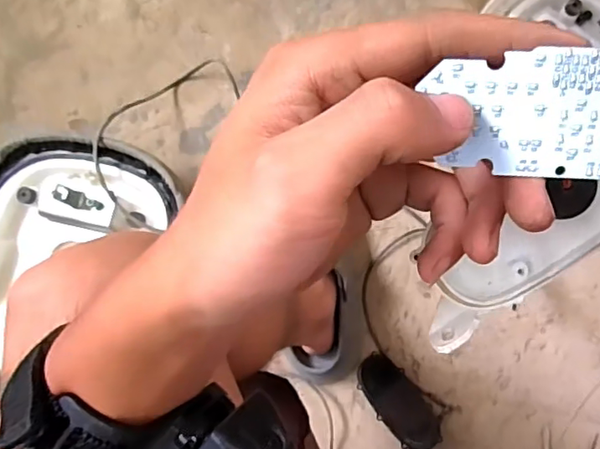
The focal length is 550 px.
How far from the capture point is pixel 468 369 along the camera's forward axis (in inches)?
26.01

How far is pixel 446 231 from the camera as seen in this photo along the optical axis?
7.31 inches

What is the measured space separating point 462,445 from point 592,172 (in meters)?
0.58

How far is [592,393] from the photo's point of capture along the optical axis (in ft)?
2.06

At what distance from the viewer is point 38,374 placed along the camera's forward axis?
203 mm

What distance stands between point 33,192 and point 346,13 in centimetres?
45.1

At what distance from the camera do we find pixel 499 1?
2.279 feet

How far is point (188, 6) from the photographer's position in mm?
791

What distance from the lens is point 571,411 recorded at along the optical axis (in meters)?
0.63

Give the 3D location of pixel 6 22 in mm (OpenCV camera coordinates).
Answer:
(-394, -276, 835)

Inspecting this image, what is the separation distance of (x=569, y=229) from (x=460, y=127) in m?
0.09

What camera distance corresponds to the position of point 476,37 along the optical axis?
0.502 ft

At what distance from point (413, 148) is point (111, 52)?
0.75 meters

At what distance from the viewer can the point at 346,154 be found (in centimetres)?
13.4

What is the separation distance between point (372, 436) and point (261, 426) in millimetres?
497

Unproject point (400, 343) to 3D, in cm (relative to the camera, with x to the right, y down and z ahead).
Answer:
(12.9, 14.9, 67.9)

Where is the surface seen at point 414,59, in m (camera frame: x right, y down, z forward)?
(0.034, -0.047, 0.158)
